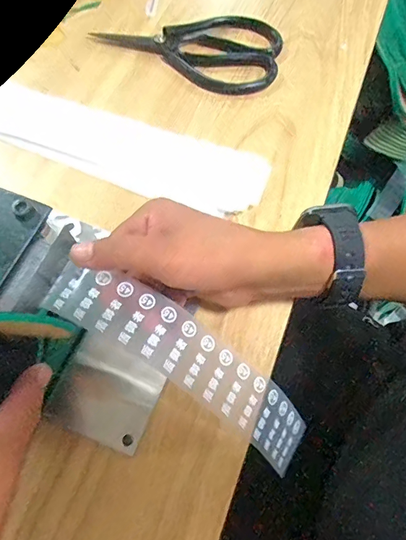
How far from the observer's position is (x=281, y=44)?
0.431 metres

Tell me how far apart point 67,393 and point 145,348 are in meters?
0.073

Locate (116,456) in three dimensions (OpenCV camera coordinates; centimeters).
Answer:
(-5.7, 12.2, 28.0)

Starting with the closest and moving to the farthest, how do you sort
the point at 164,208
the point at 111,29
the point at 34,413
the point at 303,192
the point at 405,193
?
the point at 34,413 → the point at 164,208 → the point at 303,192 → the point at 111,29 → the point at 405,193

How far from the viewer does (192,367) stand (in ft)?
0.889

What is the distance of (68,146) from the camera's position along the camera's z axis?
1.245 ft

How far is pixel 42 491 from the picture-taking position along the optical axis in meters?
0.269

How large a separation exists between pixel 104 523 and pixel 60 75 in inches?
15.24

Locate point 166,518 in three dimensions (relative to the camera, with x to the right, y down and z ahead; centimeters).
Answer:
(-2.3, 15.4, 26.5)

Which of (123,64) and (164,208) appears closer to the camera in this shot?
(164,208)

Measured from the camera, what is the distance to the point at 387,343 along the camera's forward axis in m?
0.405

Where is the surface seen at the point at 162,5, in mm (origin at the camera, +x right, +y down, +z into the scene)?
(-43, -283, 457)

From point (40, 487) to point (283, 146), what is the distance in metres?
0.323

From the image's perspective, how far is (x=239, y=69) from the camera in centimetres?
41.7

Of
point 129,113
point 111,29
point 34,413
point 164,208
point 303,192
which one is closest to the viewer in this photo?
point 34,413

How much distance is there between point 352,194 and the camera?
898 mm

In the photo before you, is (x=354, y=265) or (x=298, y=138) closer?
(x=354, y=265)

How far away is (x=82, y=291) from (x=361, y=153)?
0.755 meters

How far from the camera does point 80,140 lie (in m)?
0.381

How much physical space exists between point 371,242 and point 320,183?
107 millimetres

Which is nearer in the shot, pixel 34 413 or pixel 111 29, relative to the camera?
pixel 34 413

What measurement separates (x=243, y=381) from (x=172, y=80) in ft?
0.960

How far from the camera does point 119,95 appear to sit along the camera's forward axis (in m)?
0.411
